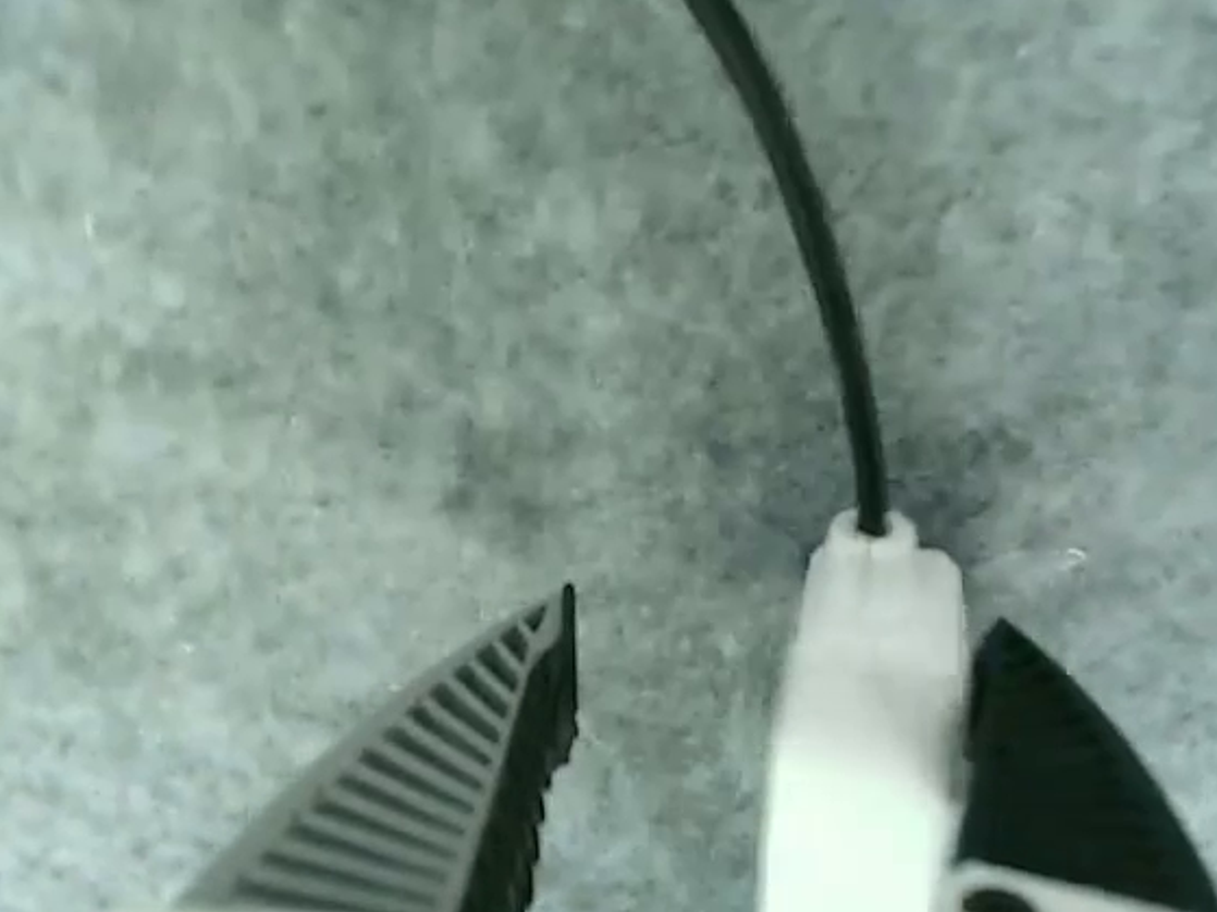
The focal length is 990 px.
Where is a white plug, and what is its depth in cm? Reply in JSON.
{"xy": [861, 823], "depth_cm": 9.1}
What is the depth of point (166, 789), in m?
0.13
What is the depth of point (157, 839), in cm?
13.3
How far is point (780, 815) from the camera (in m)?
0.09
